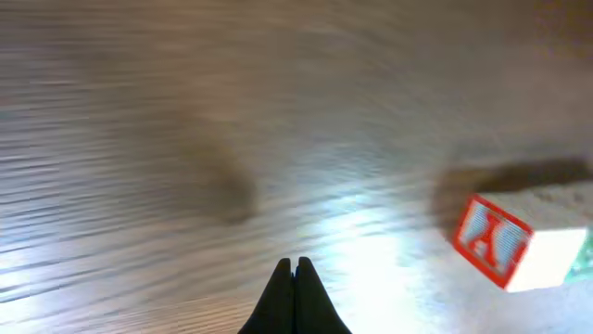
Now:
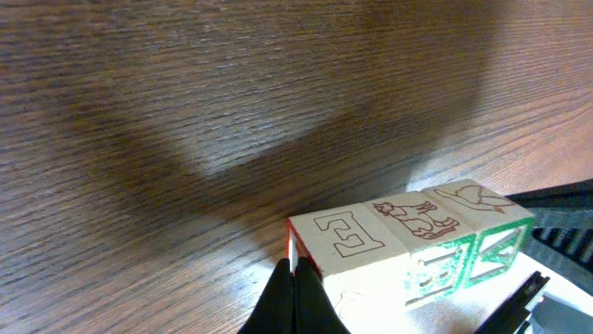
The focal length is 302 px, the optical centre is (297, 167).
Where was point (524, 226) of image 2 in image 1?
out of view
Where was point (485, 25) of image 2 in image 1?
out of view
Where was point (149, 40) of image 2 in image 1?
[339, 41]
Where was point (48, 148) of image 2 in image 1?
[263, 107]
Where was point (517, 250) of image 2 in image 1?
out of view
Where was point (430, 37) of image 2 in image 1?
[564, 57]
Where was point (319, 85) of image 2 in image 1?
[450, 90]
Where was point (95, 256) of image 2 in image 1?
[266, 192]
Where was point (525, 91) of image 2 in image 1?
out of view
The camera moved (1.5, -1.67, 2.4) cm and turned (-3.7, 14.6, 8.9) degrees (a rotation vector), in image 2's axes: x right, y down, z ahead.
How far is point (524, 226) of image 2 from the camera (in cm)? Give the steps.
Same point in image 1: out of view, so can't triangulate
Depth ≈ 11.2 cm
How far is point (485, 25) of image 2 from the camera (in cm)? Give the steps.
Same point in image 1: out of view, so can't triangulate
Depth ≈ 13.3 cm
